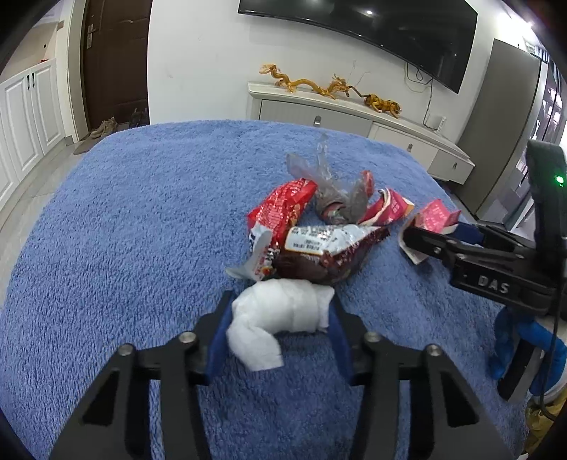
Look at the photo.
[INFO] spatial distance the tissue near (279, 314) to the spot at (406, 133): 135 cm
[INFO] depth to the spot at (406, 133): 102 cm
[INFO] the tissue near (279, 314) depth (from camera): 10 cm
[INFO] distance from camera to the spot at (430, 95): 105 cm
